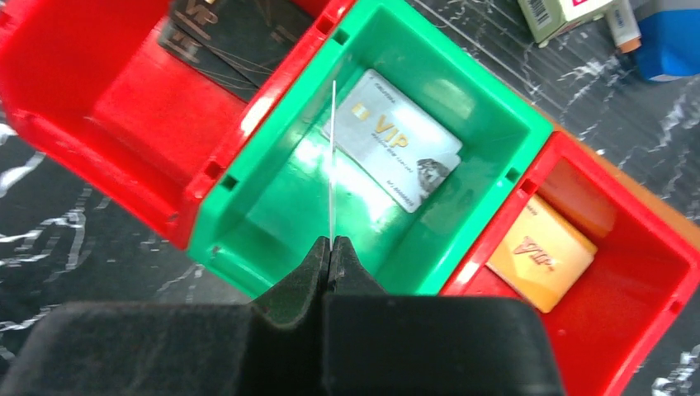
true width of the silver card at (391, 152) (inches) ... 2.3
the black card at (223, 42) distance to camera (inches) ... 9.0
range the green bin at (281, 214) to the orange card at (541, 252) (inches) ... 7.3
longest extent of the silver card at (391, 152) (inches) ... 3.6
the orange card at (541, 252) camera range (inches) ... 10.0
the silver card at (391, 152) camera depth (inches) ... 9.9
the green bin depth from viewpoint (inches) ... 9.8
